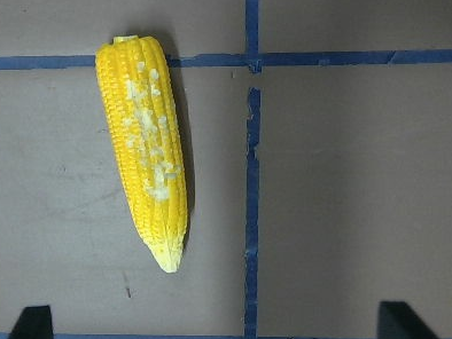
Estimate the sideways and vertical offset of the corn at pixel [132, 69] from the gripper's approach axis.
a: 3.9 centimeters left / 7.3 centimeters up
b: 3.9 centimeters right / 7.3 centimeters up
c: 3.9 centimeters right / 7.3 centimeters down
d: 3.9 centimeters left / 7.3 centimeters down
a
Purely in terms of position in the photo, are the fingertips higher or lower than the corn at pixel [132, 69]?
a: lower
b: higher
a
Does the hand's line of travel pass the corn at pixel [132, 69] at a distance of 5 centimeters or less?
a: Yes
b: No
b
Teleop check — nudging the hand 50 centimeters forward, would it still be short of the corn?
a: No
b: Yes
a
